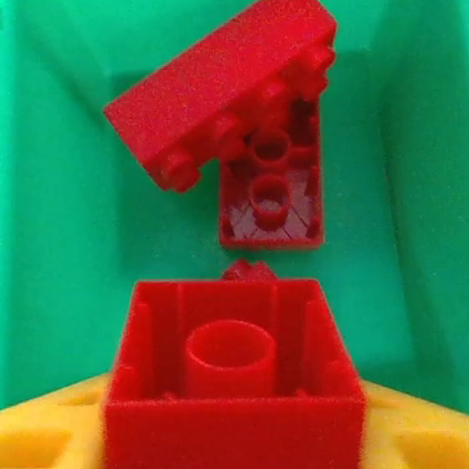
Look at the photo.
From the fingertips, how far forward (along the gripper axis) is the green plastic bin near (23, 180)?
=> Projected onto the approach axis, the distance from the fingertips to the green plastic bin near (23, 180) comes to 39 mm.
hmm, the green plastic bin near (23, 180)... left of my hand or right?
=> To reach the green plastic bin near (23, 180), the hand has to go left.
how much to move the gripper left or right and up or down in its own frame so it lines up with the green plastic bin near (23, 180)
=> In the gripper frame, pointing the fingers straight at the green plastic bin near (23, 180) calls for a shift of 47 mm to the left and 27 mm up.
